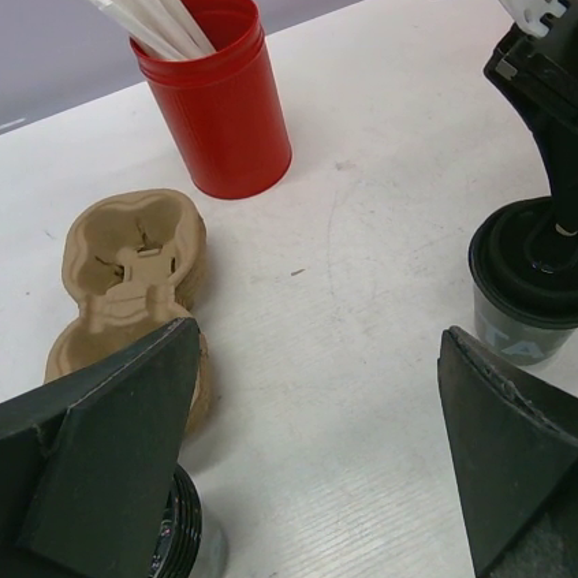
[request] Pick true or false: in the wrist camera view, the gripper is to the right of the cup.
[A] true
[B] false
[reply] A
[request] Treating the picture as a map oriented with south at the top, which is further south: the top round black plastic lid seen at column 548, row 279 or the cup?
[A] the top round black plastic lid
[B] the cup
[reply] B
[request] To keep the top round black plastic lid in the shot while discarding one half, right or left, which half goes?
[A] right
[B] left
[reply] B
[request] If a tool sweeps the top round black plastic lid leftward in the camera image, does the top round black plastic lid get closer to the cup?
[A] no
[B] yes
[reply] B
